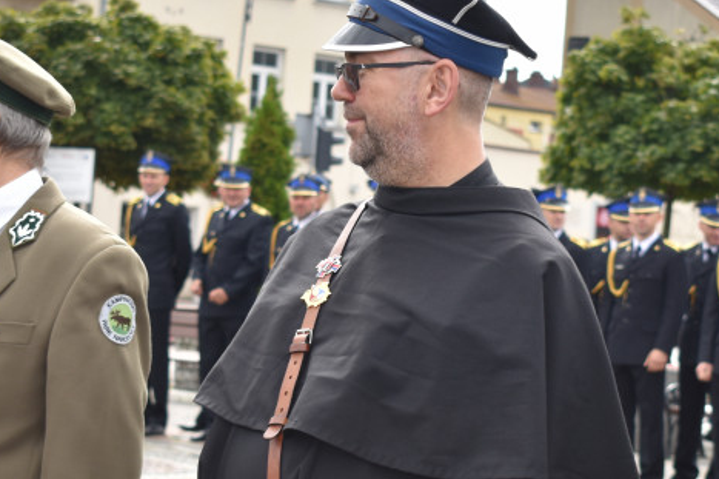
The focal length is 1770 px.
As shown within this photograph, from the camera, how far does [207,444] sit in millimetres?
3514

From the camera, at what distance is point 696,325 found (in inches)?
580

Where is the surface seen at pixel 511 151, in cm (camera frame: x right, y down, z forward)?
(552, -317, 6405)

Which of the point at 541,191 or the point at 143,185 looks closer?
the point at 143,185

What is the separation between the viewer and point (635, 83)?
42376 millimetres

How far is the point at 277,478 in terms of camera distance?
3.28 meters

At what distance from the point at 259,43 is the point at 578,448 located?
48.3 metres

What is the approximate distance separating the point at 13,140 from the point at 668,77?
3908 cm

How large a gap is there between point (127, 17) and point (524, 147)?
2645 centimetres

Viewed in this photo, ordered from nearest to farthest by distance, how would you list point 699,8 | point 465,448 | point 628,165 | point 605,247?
point 465,448, point 605,247, point 628,165, point 699,8

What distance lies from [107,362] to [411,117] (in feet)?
2.86

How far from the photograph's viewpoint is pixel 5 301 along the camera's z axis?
3853 millimetres

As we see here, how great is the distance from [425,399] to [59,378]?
0.91 metres

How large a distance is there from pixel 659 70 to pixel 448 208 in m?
39.8

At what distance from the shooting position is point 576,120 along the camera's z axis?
1701 inches

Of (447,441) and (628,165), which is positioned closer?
(447,441)

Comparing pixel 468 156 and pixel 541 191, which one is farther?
pixel 541 191

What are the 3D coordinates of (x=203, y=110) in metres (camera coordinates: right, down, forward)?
(-3.55, -2.95, 40.78)

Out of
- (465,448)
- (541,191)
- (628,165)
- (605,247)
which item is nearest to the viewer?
(465,448)

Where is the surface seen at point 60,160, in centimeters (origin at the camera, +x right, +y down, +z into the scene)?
(-456, -119, 2731)

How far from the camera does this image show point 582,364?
326cm

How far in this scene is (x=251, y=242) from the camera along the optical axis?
55.3ft

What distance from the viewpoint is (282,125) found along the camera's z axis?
43.5 meters
